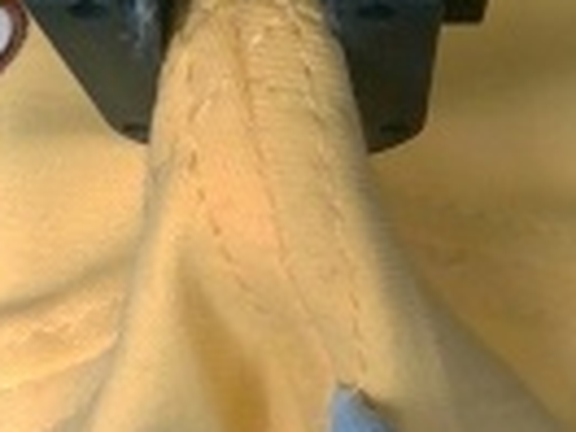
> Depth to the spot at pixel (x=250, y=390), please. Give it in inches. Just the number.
4
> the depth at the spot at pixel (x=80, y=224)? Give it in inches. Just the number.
5
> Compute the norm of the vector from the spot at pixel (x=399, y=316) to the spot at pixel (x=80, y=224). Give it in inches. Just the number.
2
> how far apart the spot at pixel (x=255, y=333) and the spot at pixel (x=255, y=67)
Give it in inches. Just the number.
1
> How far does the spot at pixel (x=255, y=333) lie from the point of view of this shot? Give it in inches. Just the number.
4
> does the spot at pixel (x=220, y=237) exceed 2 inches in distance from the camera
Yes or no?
yes
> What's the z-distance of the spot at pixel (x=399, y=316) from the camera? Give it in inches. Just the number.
3
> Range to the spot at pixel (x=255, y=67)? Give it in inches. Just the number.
3
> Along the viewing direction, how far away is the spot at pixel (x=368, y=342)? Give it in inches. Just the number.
3
